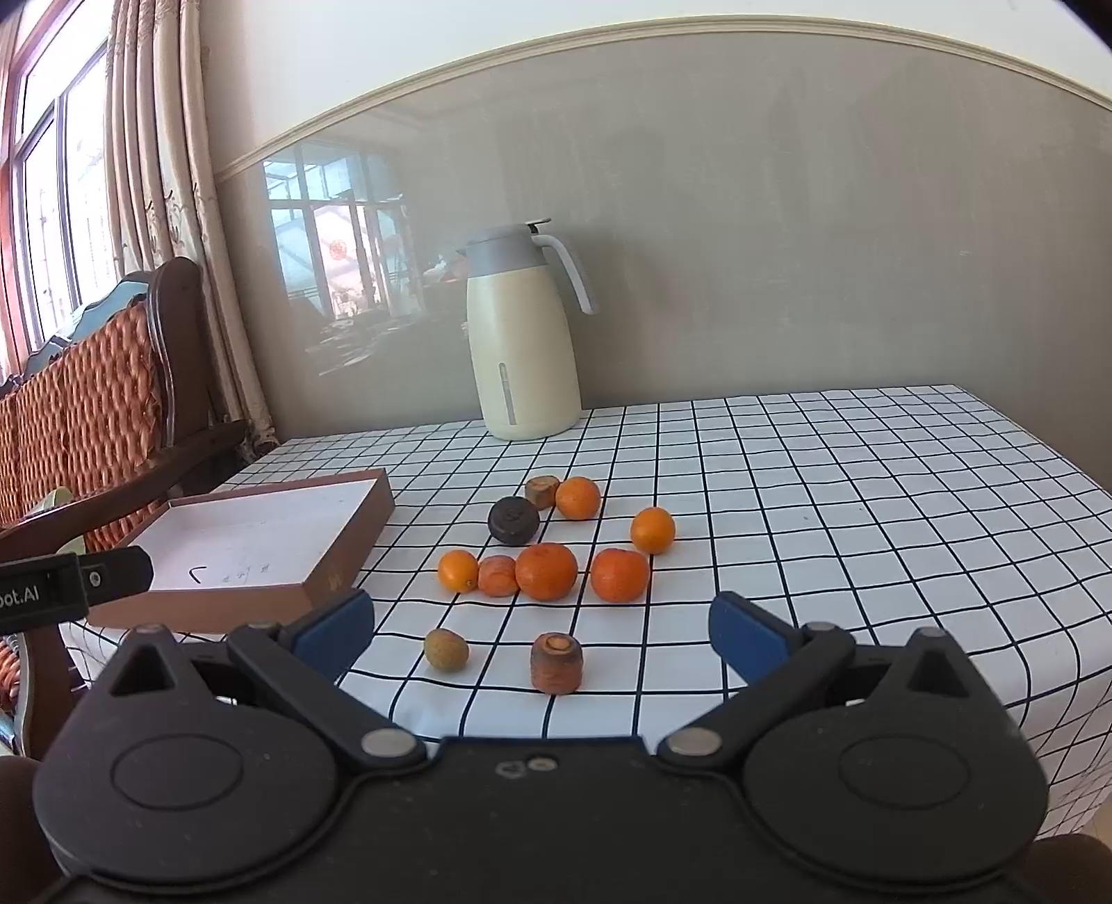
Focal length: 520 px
**0.02 m of clearance, enough for the small orange at pixel 546,569?**
no

**What's the depth to the brown carrot stump at pixel 557,654?**
0.266 m

**Find the depth of the jug at pixel 519,337.**
0.619 m

**How far off is the small orange at pixel 546,569 from whoever took this picture?**
0.343 m

